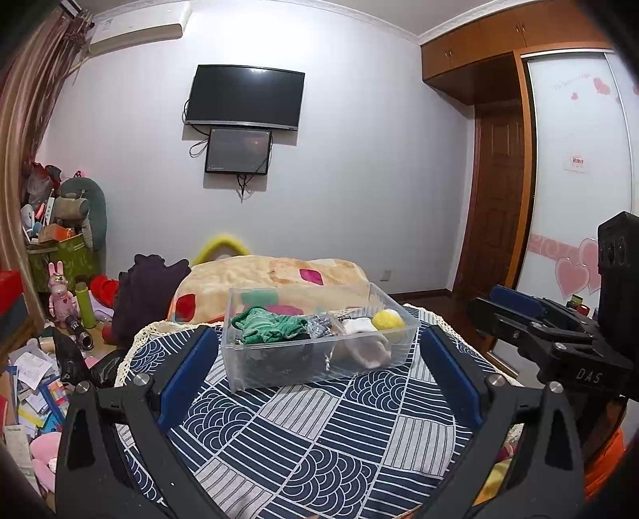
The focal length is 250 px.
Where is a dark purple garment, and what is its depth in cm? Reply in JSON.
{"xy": [147, 287], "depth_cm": 63.7}
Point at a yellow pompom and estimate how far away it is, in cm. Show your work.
Pixel: (387, 318)
Edges: (371, 321), (401, 317)
Apparent size = sqrt((401 - 371)**2 + (321 - 317)**2) = 30 px
Real size ~ 4.2 cm
Distance from the camera = focal length * real size / apparent size = 250 * 4.2 / 30 = 35.0 cm
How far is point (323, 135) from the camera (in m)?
1.55
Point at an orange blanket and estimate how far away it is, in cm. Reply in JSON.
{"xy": [275, 279], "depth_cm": 80.6}
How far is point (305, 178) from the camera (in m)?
1.60
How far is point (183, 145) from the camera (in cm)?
126.8
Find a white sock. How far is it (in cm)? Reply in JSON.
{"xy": [361, 325], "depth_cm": 31.4}
